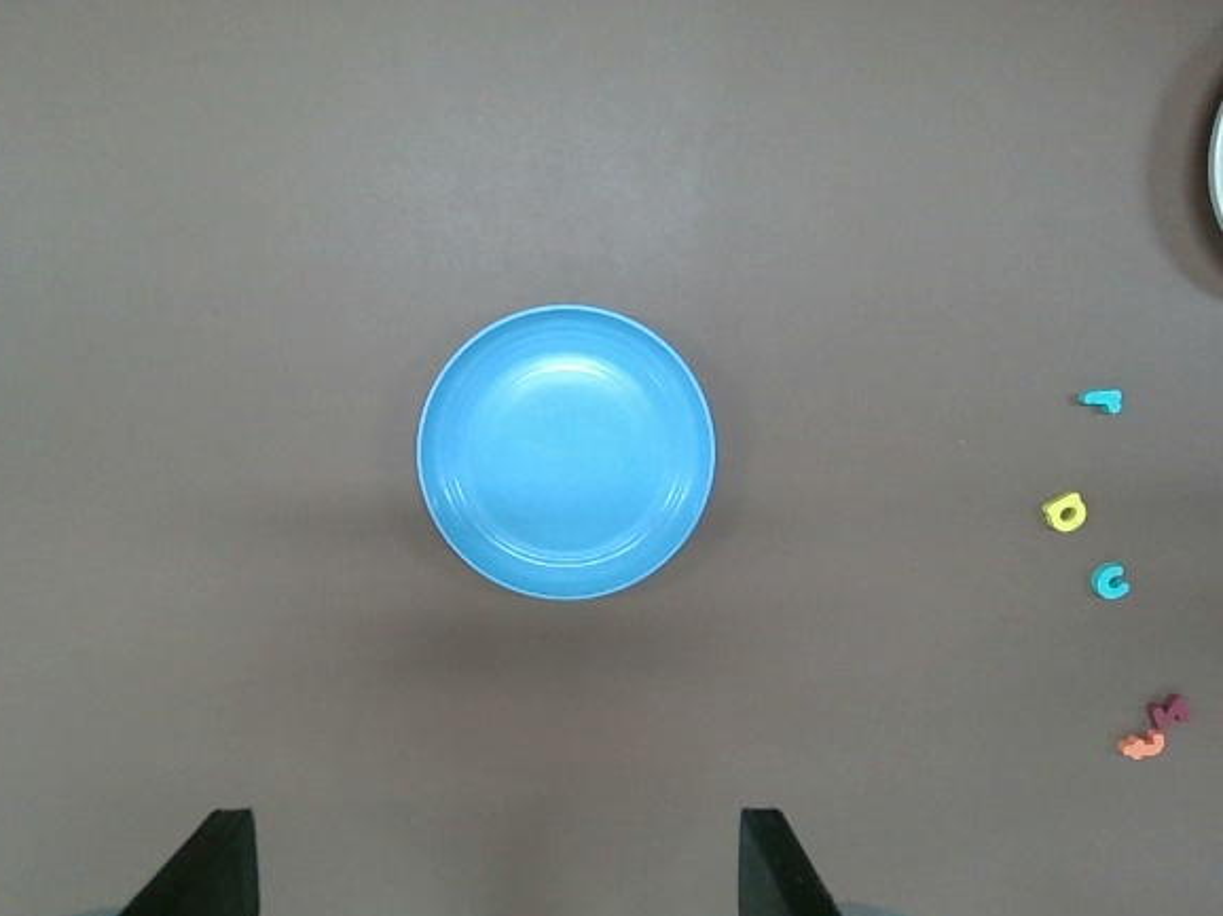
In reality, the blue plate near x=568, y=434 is 19.7 centimeters wide.
